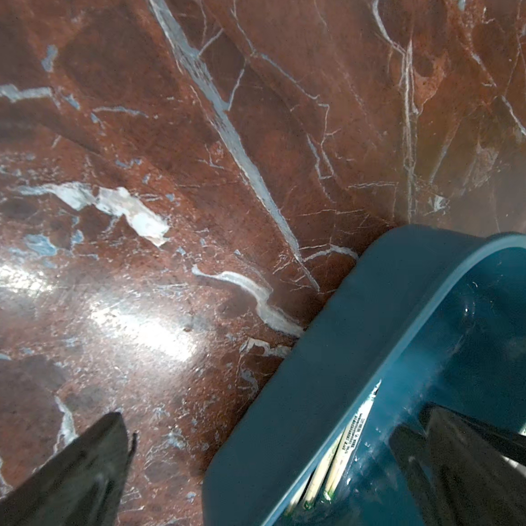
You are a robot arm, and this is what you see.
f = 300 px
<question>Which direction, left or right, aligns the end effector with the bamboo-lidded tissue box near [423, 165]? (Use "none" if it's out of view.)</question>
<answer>none</answer>
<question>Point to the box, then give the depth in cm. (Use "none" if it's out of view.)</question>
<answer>[314, 407], 13.9 cm</answer>
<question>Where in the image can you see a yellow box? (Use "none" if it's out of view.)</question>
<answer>none</answer>
